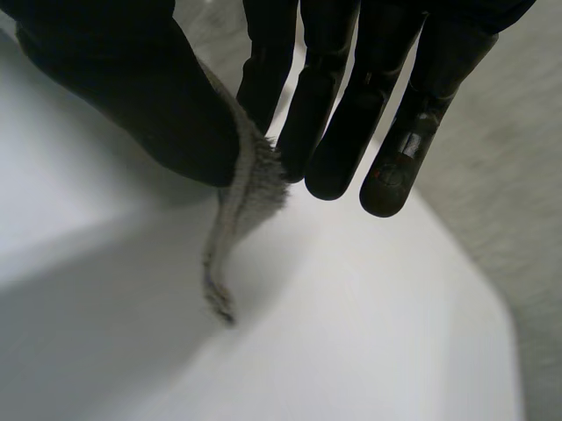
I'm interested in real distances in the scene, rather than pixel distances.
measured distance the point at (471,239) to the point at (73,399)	0.623 m.
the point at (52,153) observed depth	0.189 m.
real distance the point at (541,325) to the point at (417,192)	0.303 m.
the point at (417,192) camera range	0.618 m.
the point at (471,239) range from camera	0.599 m.
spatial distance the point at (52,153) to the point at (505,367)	0.560 m.
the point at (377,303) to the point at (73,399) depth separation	0.183 m.
